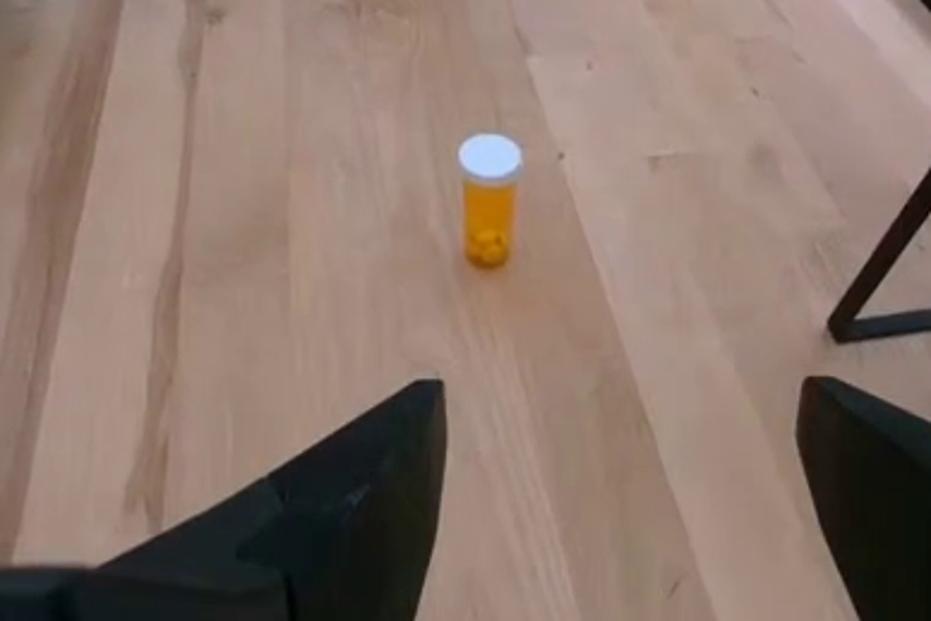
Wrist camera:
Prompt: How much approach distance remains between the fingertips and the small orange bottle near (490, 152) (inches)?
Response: 9

